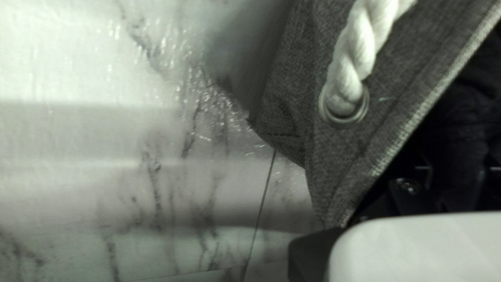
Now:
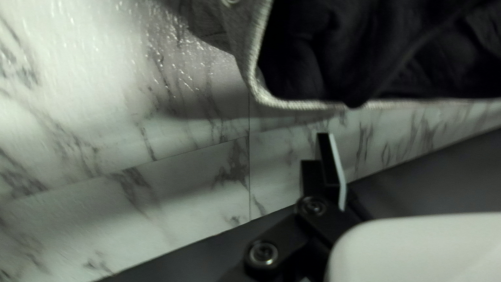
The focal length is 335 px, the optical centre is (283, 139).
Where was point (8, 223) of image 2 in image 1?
out of view
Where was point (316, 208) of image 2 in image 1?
on the gripper
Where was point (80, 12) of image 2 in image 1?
[64, 101]
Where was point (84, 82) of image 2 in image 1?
[47, 182]
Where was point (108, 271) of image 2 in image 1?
out of view
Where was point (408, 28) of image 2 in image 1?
out of view
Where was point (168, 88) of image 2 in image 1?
[157, 201]
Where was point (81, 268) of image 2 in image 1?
out of view
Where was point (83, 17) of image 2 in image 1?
[66, 107]
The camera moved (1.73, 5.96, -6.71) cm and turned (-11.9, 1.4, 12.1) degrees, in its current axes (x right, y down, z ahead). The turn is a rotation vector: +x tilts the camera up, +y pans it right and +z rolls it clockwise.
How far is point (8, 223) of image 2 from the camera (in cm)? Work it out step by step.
Same point in image 1: out of view, so can't triangulate
Depth ≈ 30.6 cm
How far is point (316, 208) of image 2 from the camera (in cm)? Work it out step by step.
Same point in image 1: it moves with the camera, so can't triangulate
Depth ≈ 10.4 cm
